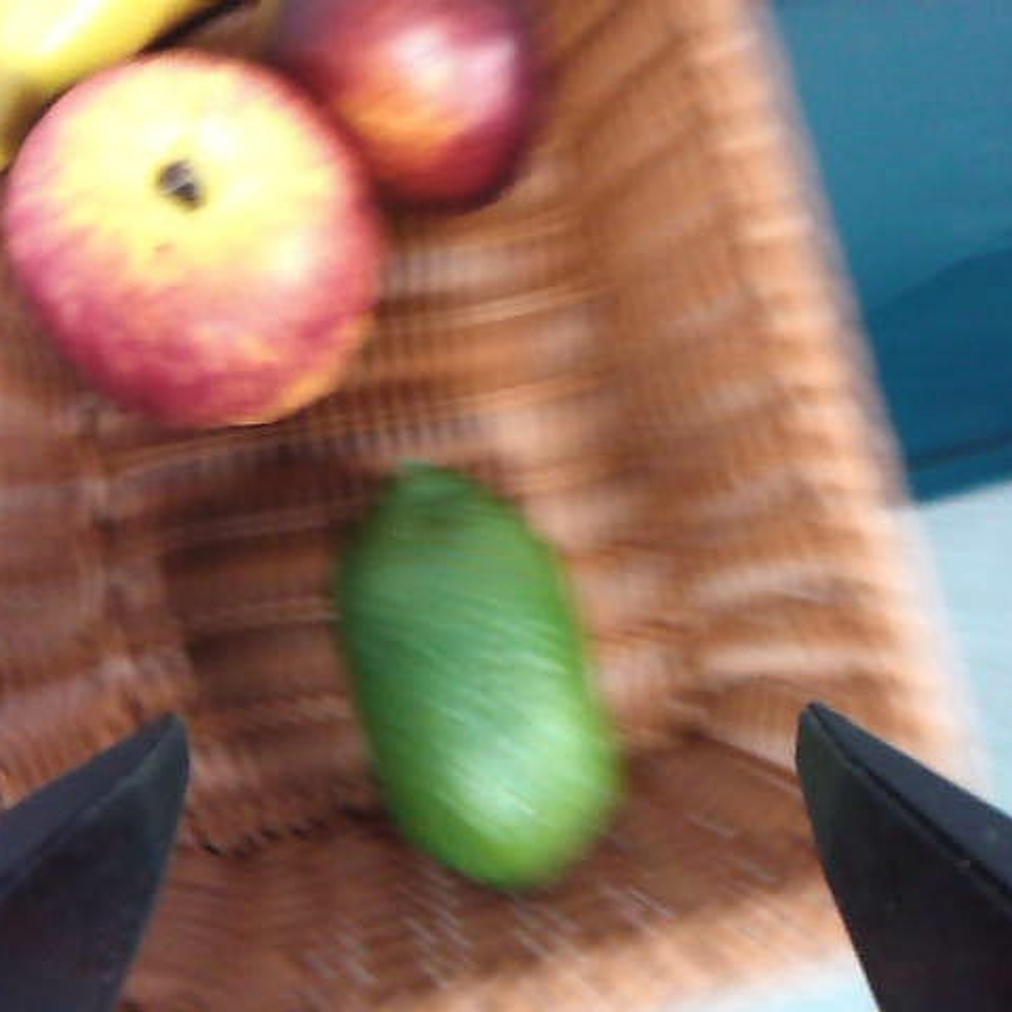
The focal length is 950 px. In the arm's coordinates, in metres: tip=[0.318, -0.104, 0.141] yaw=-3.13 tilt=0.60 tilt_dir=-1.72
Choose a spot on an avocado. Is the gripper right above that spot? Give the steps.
Avocado: at (475, 673)
Spot straight below the gripper: (469, 735)
Gap right in the image ≈ 0.001 m
Gap up in the image ≈ 0.011 m
Image right, in the arm's axes = (cos(yaw), sin(yaw)) = (cos(-3.13), sin(-3.13)) = (-1.000, -0.012)
Image up, in the arm's axes = (-sin(yaw), cos(yaw)) = (0.012, -1.000)
Move = gap right * image right + gap up * image up = 0.001 * (-1.000, -0.012) + 0.011 * (0.012, -1.000) = (-0.001, -0.011) m
New position = tip + move = (0.318, -0.104) + (-0.001, -0.011) = (0.317, -0.115) m
Length of the move = sqrt((-0.001)^2 + (-0.011)^2) = 0.011 m
Lined up (within 0.02 m)? 0.011 < 0.02, so yes
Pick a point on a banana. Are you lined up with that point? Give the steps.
Banana: at (26, 64)
Spot straight below the gripper: (469, 735)
Gap right in the image ≈ -0.092 m
Gap up in the image ≈ 0.138 m
Image right, in the arm's axes = (cos(yaw), sin(yaw)) = (cos(-3.13), sin(-3.13)) = (-1.000, -0.012)
Image up, in the arm's axes = (-sin(yaw), cos(yaw)) = (0.012, -1.000)
Move = gap right * image right + gap up * image up = -0.092 * (-1.000, -0.012) + 0.138 * (0.012, -1.000) = (0.094, -0.137) m
New position = tip + move = (0.318, -0.104) + (0.094, -0.137) = (0.412, -0.241) m
Length of the move = sqrt(0.094^2 + (-0.137)^2) = 0.166 m
Lined up (within 0.02 m)? 0.166 >= 0.02, so no
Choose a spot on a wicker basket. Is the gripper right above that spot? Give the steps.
Wicker basket: at (694, 420)
Spot straight below the gripper: (469, 735)
Gap right in the image ≈ 0.057 m
Gap up in the image ≈ 0.072 m
Image right, in the arm's axes = (cos(yaw), sin(yaw)) = (cos(-3.13), sin(-3.13)) = (-1.000, -0.012)
Image up, in the arm's axes = (-sin(yaw), cos(yaw)) = (0.012, -1.000)
Move = gap right * image right + gap up * image up = 0.057 * (-1.000, -0.012) + 0.072 * (0.012, -1.000) = (-0.056, -0.073) m
New position = tip + move = (0.318, -0.104) + (-0.056, -0.073) = (0.262, -0.177) m
Length of the move = sqrt((-0.056)^2 + (-0.073)^2) = 0.092 m
Lined up (within 0.02 m)? 0.092 >= 0.02, so no
